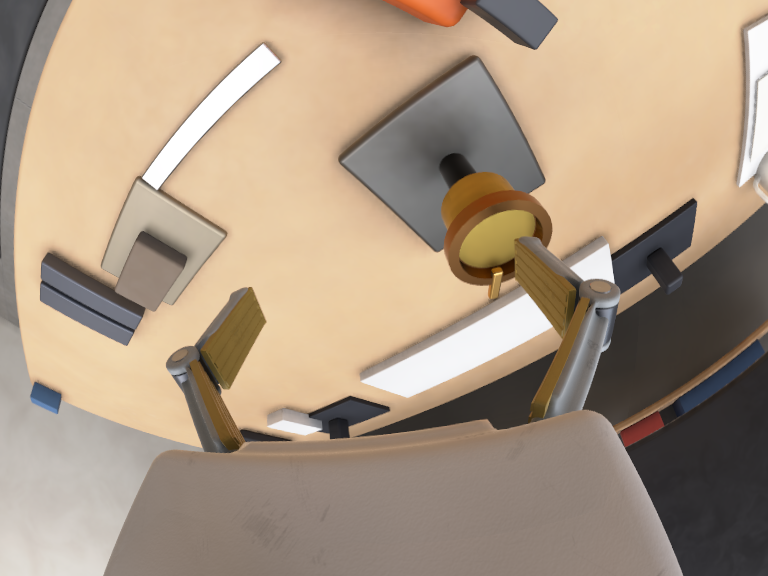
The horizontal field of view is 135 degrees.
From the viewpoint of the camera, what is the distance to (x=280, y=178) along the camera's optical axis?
0.260 meters

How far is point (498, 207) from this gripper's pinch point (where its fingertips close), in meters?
0.076

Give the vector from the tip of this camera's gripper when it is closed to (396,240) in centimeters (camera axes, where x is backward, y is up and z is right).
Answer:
(-16.3, 4.6, 1.4)

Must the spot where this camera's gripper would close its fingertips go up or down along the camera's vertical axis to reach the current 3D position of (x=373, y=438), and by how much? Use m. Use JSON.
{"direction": "down", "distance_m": 0.033}

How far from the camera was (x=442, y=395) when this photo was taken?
27.77 inches

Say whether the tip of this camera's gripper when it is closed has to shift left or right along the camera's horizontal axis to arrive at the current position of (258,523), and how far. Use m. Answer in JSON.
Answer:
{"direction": "left", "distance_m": 0.019}

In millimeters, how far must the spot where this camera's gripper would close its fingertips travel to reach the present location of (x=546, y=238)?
112

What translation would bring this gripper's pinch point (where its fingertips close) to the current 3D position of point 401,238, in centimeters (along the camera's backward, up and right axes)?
(-16.2, 4.8, 1.9)

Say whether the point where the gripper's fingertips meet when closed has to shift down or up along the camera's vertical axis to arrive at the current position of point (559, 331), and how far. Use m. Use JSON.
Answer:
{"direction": "down", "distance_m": 0.021}

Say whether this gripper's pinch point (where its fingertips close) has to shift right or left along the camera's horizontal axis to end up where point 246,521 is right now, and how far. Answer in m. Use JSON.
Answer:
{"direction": "left", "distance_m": 0.021}

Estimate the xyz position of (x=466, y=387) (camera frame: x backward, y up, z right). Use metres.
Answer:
(-0.692, -0.224, 0.185)

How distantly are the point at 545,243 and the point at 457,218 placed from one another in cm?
6.6

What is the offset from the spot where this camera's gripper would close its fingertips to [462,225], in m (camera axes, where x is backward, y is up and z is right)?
(-0.003, 0.031, 0.044)

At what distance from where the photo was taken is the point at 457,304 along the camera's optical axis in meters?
0.439

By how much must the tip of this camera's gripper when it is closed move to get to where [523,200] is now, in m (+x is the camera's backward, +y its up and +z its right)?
(0.007, 0.046, 0.079)

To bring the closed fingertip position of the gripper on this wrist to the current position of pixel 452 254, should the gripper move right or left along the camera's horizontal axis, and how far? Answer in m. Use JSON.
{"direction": "right", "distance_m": 0.042}

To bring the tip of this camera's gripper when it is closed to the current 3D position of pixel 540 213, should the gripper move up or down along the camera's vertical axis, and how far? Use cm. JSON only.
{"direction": "up", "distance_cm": 4.1}

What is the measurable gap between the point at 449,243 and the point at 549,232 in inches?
2.68

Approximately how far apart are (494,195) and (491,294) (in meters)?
0.082

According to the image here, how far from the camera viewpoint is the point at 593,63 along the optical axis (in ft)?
0.650
